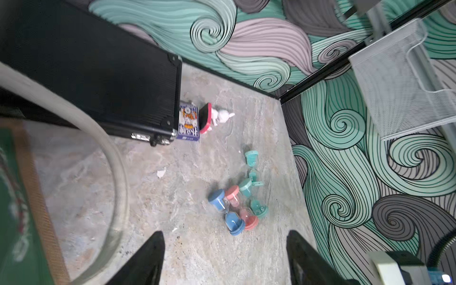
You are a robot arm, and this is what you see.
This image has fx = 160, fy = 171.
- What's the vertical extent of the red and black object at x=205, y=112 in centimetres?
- 5.1 centimetres
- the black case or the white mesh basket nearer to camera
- The black case
